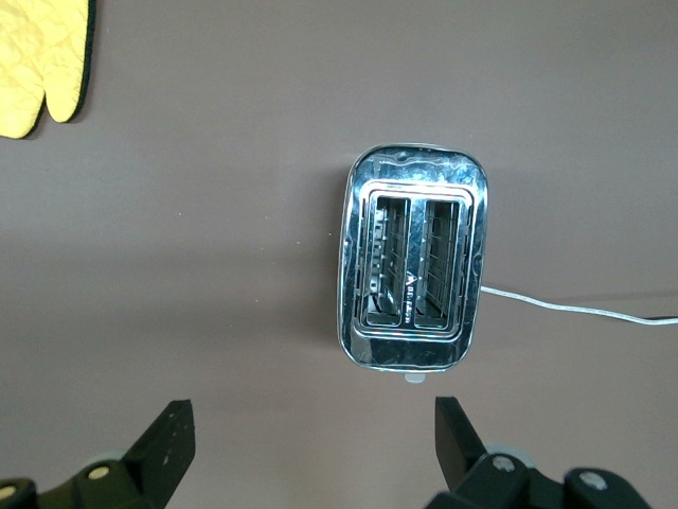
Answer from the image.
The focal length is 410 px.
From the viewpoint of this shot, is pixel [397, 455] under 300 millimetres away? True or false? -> False
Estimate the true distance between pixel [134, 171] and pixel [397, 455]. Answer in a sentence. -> The actual distance between pixel [134, 171] and pixel [397, 455] is close to 600 millimetres.
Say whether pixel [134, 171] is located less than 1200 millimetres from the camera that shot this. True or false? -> True
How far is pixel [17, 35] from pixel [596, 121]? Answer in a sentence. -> The distance of pixel [17, 35] from pixel [596, 121] is about 836 millimetres.
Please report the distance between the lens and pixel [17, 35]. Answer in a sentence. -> Measured from the camera, pixel [17, 35] is 568 millimetres away.
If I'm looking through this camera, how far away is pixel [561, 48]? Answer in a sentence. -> Pixel [561, 48] sits 587 millimetres from the camera.
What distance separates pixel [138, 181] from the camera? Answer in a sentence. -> Along the camera's viewing axis, pixel [138, 181] is 603 millimetres out.
